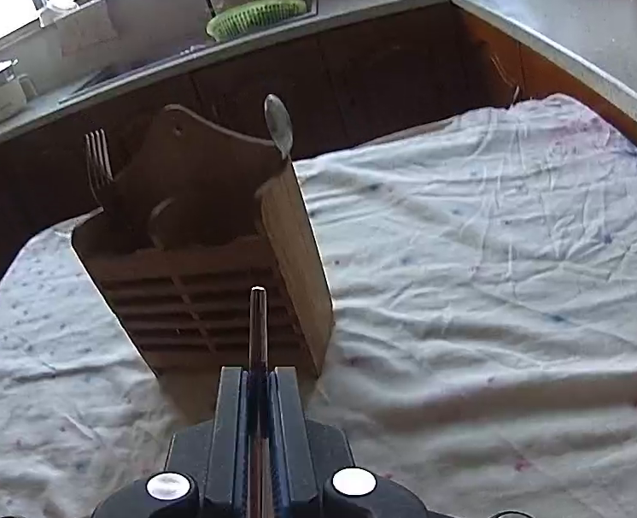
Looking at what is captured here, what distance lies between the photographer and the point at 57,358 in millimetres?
448

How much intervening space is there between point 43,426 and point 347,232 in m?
0.321

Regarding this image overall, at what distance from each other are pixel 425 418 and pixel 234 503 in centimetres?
25.2

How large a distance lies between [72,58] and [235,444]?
2068 millimetres

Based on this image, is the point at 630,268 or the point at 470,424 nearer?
the point at 470,424

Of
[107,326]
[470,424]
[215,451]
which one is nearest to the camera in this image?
[215,451]

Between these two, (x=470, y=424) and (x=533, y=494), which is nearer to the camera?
(x=533, y=494)

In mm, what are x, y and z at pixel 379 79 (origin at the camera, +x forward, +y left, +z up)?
(1300, -165, 459)

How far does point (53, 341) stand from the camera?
473 mm

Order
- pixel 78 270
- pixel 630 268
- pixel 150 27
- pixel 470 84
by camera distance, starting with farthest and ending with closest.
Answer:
pixel 150 27
pixel 470 84
pixel 78 270
pixel 630 268

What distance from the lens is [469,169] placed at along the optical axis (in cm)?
52.3

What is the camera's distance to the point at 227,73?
4.263 ft

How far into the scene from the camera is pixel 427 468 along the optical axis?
278 mm

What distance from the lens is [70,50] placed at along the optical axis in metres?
1.742

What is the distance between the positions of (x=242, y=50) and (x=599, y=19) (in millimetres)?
876

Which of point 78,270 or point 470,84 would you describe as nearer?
point 78,270

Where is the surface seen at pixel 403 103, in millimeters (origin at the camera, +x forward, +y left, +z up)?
(1337, -230, 404)

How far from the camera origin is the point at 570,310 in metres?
0.339

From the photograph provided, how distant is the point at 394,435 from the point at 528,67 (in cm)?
72.7

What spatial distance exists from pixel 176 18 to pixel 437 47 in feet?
3.148

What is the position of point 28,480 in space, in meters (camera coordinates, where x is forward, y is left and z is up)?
(0.327, 0.212, -0.170)

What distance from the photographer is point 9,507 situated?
308 millimetres

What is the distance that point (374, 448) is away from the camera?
0.298 metres
